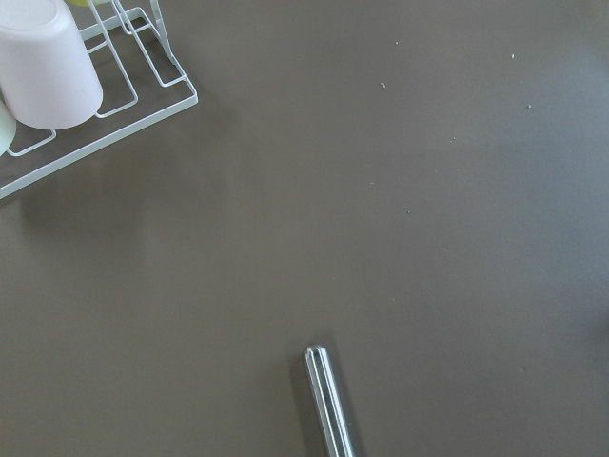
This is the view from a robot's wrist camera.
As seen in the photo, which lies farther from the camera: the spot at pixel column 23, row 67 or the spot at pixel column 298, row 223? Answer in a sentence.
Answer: Depth comparison of the spot at pixel column 23, row 67 and the spot at pixel column 298, row 223: the farther is the spot at pixel column 298, row 223.
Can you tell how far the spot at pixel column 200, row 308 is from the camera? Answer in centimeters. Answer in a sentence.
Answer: Looking through the camera, the spot at pixel column 200, row 308 is about 41.2 centimetres away.
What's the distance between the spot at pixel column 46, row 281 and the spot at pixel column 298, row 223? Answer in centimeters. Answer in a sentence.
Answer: The estimated distance from the spot at pixel column 298, row 223 to the spot at pixel column 46, row 281 is 24.0 centimetres.
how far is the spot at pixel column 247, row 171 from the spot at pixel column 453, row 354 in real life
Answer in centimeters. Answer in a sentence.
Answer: The 3D distance between the spot at pixel column 453, row 354 and the spot at pixel column 247, row 171 comes to 27.3 centimetres.
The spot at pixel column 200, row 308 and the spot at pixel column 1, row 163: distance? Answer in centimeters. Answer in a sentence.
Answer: Going straight from the spot at pixel column 200, row 308 to the spot at pixel column 1, row 163 covers 24.2 centimetres.
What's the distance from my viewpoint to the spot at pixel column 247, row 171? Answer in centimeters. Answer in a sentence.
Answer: Relative to the camera, the spot at pixel column 247, row 171 sits at a depth of 45.8 centimetres.
